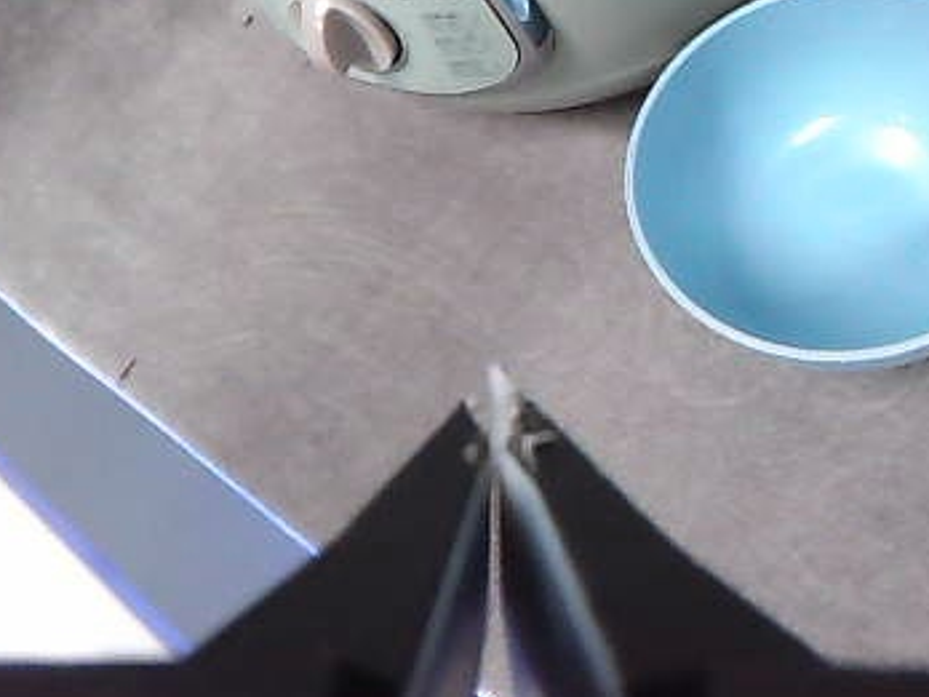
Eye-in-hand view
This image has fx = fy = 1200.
| the bowl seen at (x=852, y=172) lateral displacement from the fingertips | right: 11 cm |
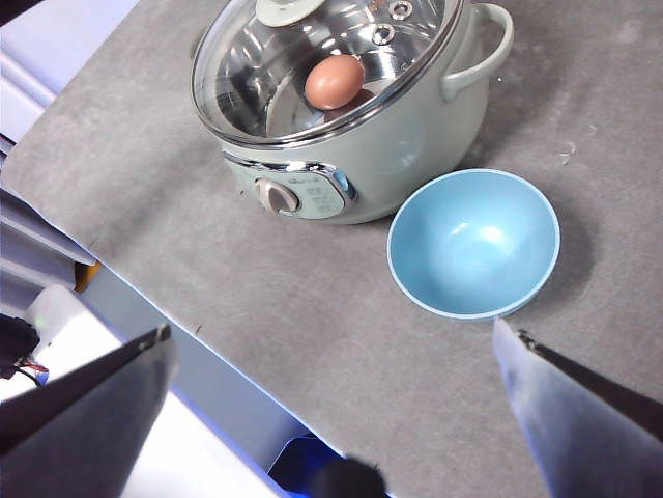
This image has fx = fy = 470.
| the plate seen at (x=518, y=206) lateral displacement from the fingertips | right: 13 cm |
